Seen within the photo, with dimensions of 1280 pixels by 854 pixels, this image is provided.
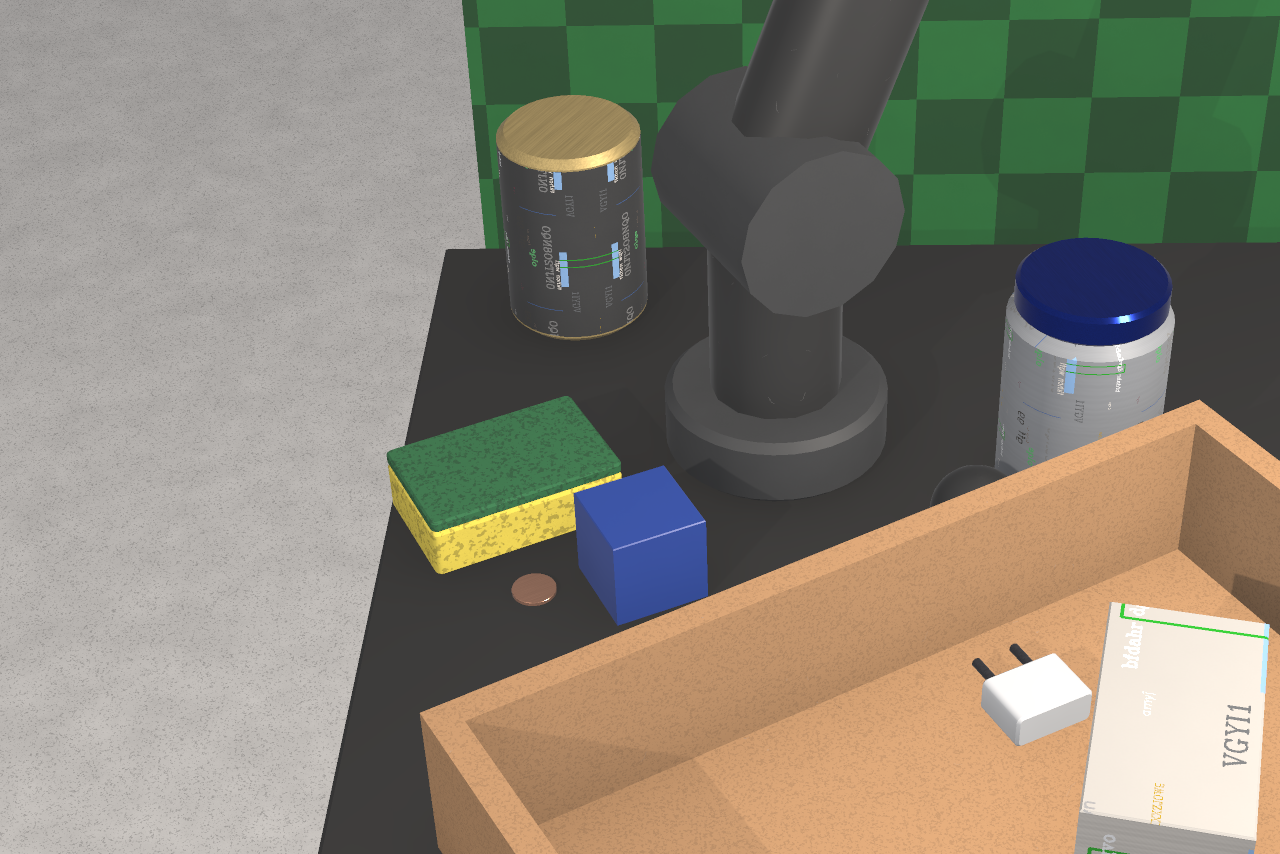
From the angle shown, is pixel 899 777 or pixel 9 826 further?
pixel 9 826

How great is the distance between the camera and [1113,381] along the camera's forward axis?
0.969 m

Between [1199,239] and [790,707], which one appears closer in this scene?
[790,707]

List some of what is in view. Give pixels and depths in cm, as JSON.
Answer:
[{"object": "charger", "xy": [1033, 697], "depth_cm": 91.8}, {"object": "box", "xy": [1175, 735], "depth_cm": 81.3}]

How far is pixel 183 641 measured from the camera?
7.569 ft

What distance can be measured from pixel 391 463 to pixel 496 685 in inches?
8.35

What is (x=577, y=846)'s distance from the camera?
885 mm

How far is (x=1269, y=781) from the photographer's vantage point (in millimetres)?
898

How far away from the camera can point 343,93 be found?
323.9 centimetres

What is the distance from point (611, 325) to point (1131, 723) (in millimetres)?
431

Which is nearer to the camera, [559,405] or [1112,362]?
[1112,362]

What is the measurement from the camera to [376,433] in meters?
2.580

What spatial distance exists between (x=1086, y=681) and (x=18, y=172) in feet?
7.994

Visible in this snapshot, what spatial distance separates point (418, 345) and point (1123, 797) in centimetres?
199.3

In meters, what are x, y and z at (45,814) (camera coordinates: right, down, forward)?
(-0.568, 0.370, 2.119)

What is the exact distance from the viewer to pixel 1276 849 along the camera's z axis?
0.869 meters

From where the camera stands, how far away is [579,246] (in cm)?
113.1

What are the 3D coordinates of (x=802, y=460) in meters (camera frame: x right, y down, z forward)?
(0.076, 0.016, 1.039)
